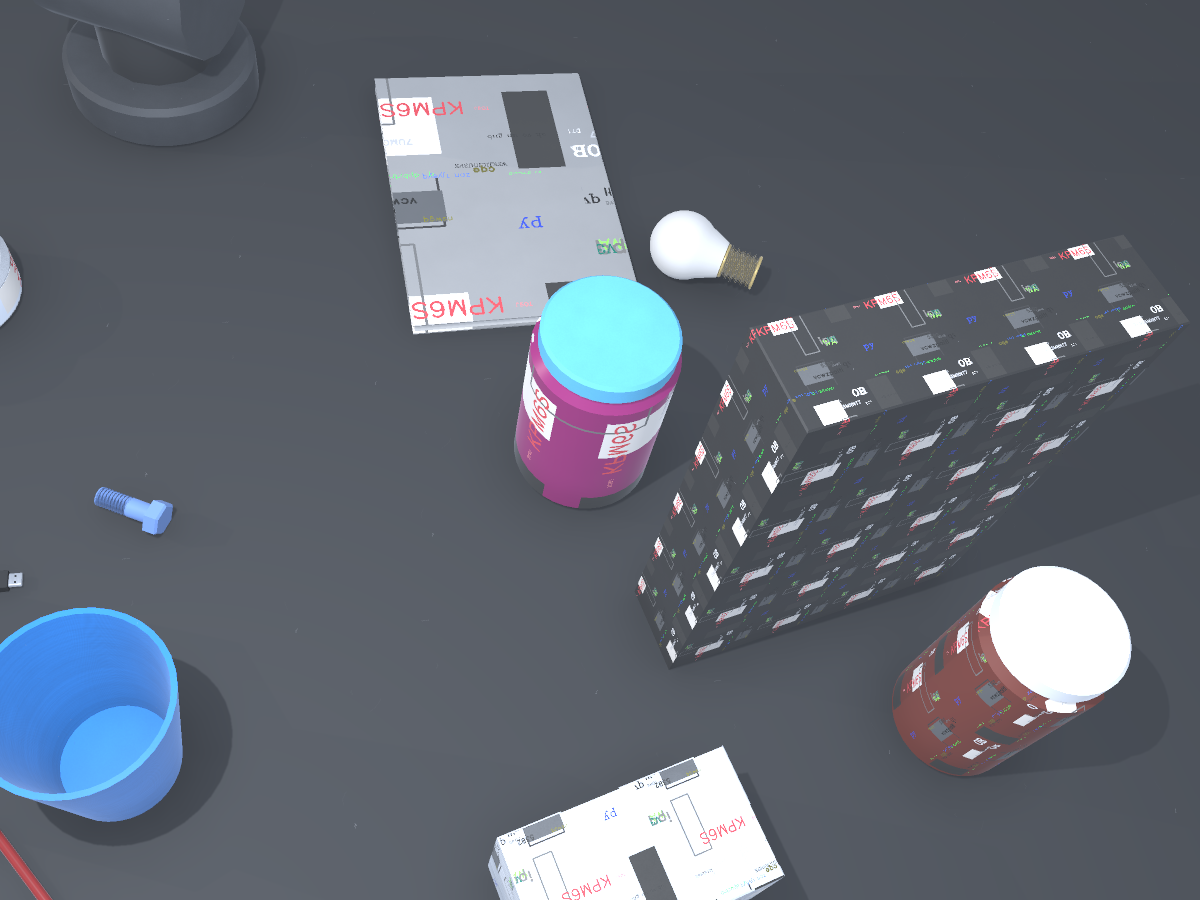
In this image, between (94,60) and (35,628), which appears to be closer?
(35,628)

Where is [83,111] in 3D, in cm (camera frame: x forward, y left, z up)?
(81.8, 37.2, 24.4)

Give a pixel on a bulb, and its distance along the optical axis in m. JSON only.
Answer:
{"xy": [698, 250], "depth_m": 0.798}

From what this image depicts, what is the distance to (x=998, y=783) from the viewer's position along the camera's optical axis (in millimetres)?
673

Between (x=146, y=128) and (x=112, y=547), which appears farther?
(x=146, y=128)

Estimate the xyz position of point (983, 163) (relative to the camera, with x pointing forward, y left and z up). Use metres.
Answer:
(0.948, -0.320, 0.239)

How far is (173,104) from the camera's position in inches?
31.54

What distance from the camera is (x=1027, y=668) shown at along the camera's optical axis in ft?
1.812

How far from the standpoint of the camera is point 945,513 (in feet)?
2.028

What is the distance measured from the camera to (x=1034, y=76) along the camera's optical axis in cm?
101.6

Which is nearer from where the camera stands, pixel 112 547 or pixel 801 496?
pixel 801 496

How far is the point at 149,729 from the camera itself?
613 millimetres

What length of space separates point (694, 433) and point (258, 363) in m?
0.292

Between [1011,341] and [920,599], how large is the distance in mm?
283

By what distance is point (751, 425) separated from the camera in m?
0.490

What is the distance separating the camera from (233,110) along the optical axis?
0.831m

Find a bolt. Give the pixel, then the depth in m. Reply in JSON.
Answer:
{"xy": [136, 509], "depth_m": 0.664}

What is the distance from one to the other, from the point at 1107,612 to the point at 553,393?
1.012 feet

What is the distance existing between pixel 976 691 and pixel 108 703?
46.0 cm
